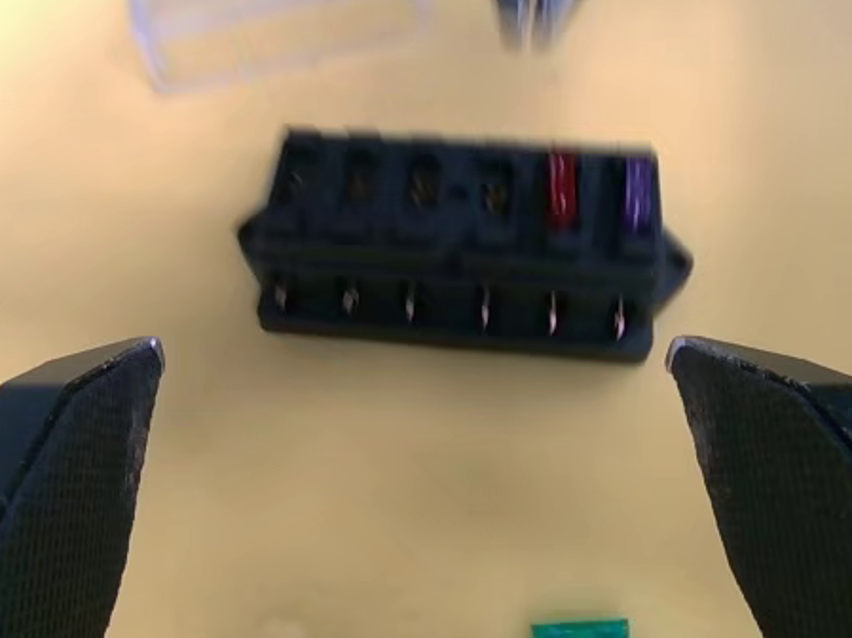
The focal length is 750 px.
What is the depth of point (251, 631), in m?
0.140
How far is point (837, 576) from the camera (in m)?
0.066
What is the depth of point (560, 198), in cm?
15.7
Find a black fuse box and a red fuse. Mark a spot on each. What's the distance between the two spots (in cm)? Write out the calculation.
Black fuse box: at (408, 240), depth ≈ 15.6 cm
Red fuse: at (564, 173), depth ≈ 16.0 cm
Offset across the image ≈ 3.7 cm
Depth offset = 16.0 − 15.6 = 0.4 cm
Total distance = √(offset across the image² + depth offset²) = √(3.7² + 0.4²) = 3.7 cm
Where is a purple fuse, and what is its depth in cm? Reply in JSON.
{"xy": [640, 173], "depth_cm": 15.9}
